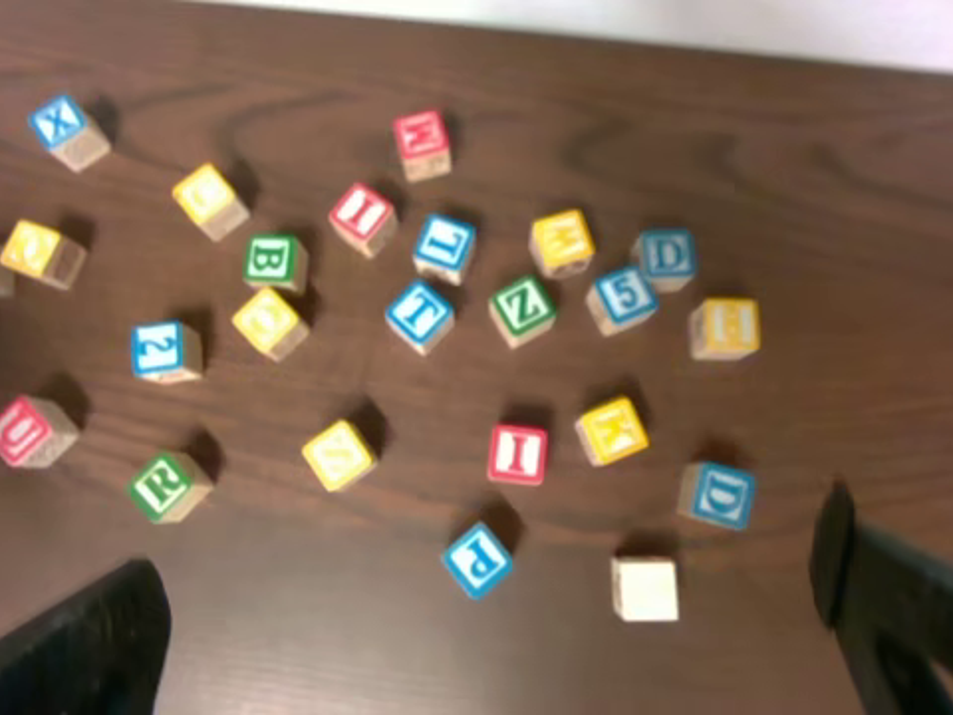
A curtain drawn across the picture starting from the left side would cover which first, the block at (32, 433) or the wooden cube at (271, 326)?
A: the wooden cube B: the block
B
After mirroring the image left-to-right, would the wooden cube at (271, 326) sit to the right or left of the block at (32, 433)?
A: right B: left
B
